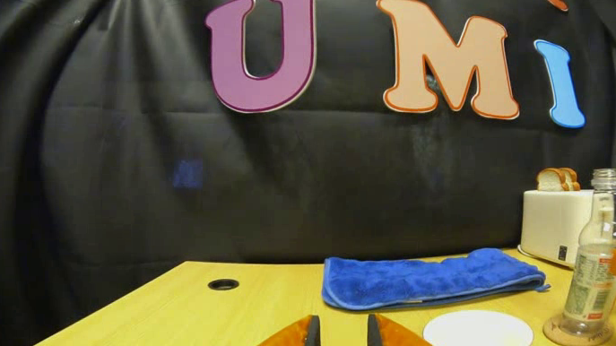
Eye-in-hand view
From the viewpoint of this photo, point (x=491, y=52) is 19.5 in away.
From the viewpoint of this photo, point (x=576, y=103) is 19.3 in away.
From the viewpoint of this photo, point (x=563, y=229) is 14.0 in away.
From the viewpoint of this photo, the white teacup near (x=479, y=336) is 5.8 in away.
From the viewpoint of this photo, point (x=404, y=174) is 20.8 in away.
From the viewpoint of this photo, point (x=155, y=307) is 12.3 in away.
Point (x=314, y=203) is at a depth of 21.7 in.
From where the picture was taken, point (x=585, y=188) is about 19.2 in away.
